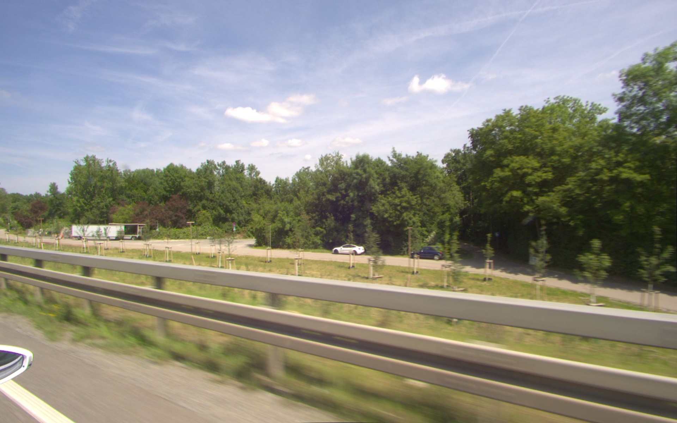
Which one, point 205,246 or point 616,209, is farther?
point 205,246

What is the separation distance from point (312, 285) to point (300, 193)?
33398 mm

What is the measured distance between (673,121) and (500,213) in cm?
2013

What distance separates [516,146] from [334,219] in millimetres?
27805

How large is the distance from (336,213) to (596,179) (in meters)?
34.2

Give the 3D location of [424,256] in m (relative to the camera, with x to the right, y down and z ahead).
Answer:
(10.76, 4.63, 43.76)

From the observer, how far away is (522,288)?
2954 cm

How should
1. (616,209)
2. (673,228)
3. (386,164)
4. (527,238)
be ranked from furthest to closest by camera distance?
1. (386,164)
2. (527,238)
3. (616,209)
4. (673,228)

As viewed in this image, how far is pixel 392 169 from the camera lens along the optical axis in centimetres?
5135

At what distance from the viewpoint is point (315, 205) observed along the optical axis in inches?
2194

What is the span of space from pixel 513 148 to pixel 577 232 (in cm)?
1210

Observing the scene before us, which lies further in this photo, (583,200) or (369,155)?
(369,155)

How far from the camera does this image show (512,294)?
23820 millimetres

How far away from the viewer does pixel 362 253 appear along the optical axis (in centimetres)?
4896

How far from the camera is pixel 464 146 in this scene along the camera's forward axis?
237ft

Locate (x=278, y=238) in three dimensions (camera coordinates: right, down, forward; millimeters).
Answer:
(-9885, 3167, 56912)

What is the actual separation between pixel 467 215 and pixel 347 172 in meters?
29.6

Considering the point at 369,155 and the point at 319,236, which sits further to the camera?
the point at 319,236

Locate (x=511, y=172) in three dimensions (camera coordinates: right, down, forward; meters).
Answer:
(18.28, -4.62, 36.72)

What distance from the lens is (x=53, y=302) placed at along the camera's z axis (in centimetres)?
650

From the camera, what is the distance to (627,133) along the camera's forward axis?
32.8 metres

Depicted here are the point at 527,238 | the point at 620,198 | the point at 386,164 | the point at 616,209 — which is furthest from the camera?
the point at 386,164

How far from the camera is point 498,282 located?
3131 centimetres
